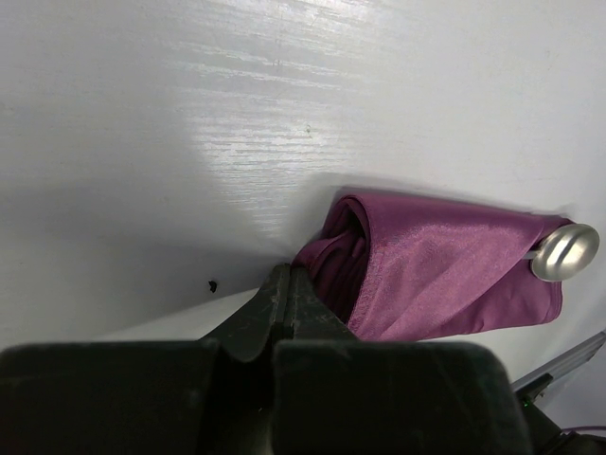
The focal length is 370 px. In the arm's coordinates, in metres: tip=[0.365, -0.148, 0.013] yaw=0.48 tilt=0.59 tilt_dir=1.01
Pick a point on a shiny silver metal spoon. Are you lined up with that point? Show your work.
Shiny silver metal spoon: at (569, 248)
Spot straight below the gripper: (289, 271)
Error right in the picture ≈ 0.207 m
Error up in the picture ≈ -0.057 m (measured in the arm's xy plane; from this camera angle, the point appears above the landing spot)
Picture right, in the arm's axes = (cos(yaw), sin(yaw)) = (cos(0.48), sin(0.48)) = (0.887, 0.462)
Picture up, in the arm's axes = (-sin(yaw), cos(yaw)) = (-0.462, 0.887)
Move = error right × picture right + error up × picture up = 0.207 × (0.887, 0.462) + (-0.057) × (-0.462, 0.887) = (0.210, 0.045) m
Target = tip + move = (0.365, -0.148) + (0.210, 0.045) = (0.575, -0.103) m
Distance to move = √(0.210² + 0.045²) = 0.215 m
Lined up (within 0.02 m)? 0.215 ≥ 0.02, so no
